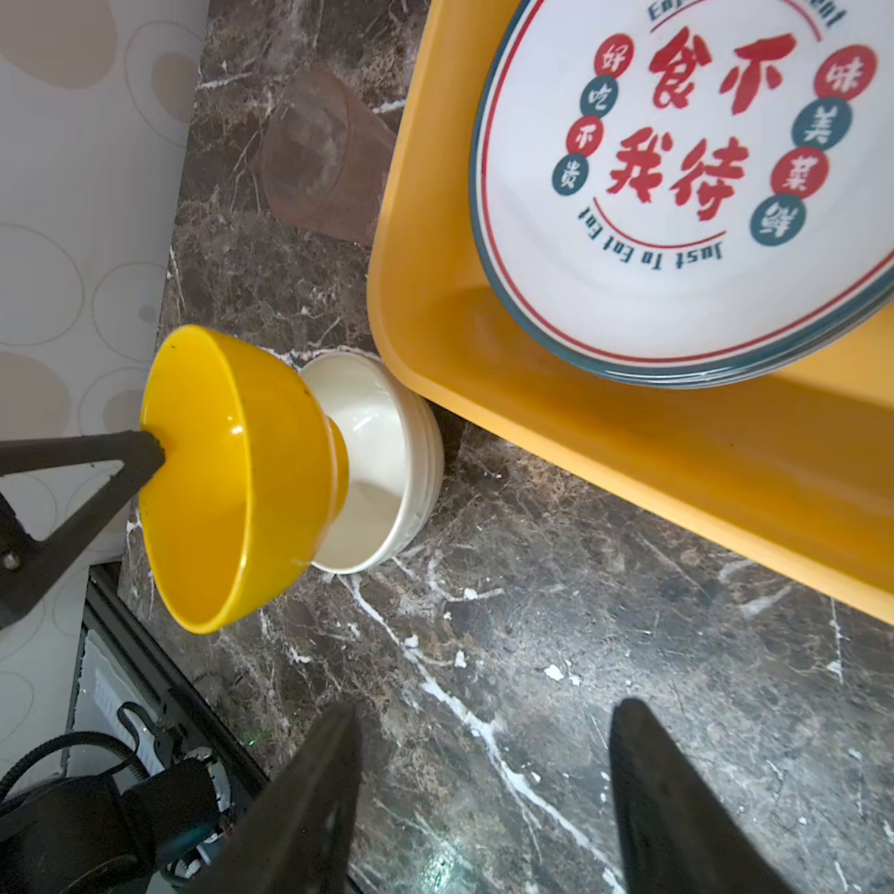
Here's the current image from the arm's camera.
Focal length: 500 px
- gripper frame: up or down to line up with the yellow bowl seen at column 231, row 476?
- Down
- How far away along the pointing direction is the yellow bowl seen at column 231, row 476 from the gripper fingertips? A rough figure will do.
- Approximately 15 centimetres
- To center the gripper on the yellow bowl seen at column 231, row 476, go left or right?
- Left
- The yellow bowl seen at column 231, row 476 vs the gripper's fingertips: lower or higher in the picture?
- Higher
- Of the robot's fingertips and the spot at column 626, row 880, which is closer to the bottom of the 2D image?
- The spot at column 626, row 880
